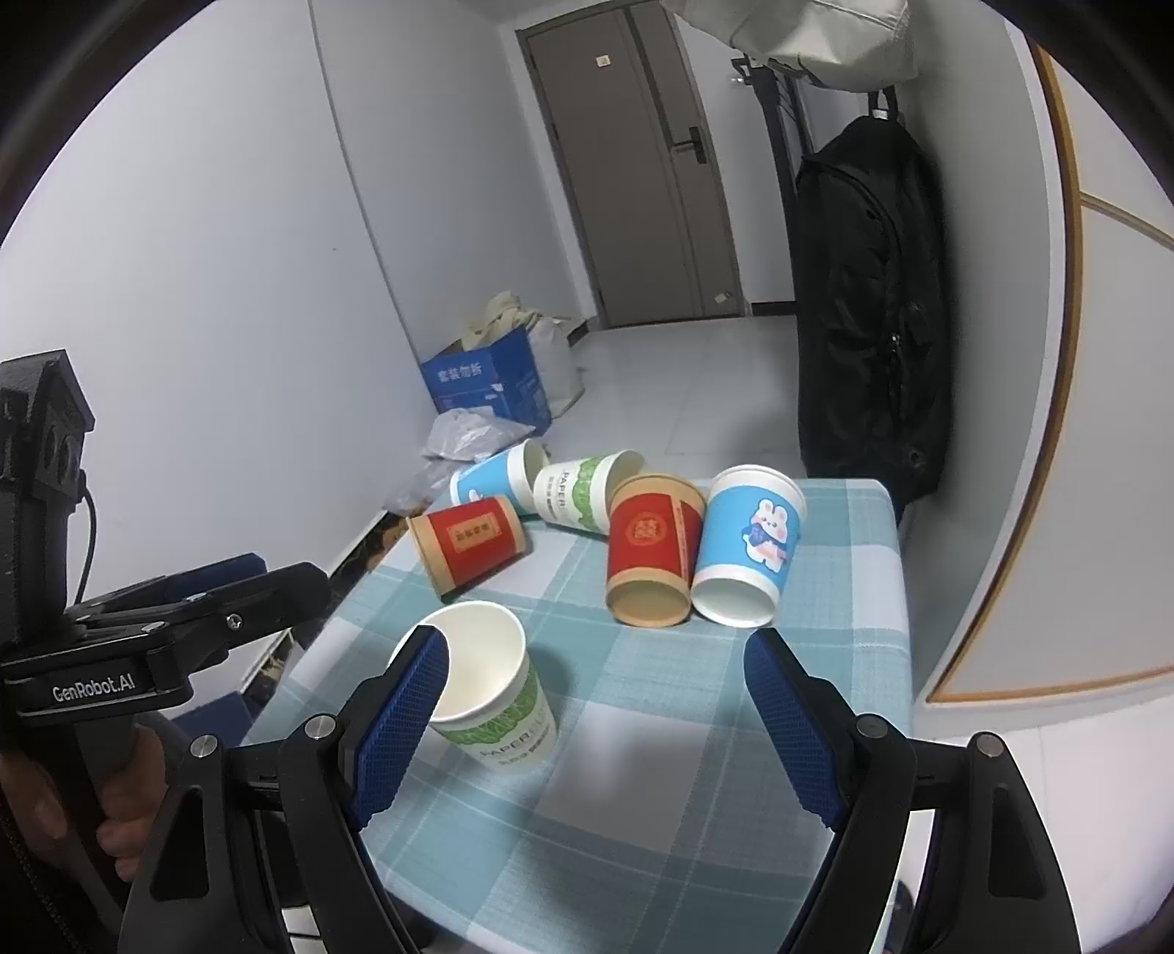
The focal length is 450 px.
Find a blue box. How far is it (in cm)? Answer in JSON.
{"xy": [495, 376], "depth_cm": 122.7}
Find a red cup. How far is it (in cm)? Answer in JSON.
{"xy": [467, 541], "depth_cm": 31.6}
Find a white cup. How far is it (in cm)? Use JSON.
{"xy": [491, 707], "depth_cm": 16.3}
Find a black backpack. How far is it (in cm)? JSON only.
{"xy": [870, 256], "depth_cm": 27.4}
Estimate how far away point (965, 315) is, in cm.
27.2
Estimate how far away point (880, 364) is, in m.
0.334
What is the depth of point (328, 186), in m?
0.840
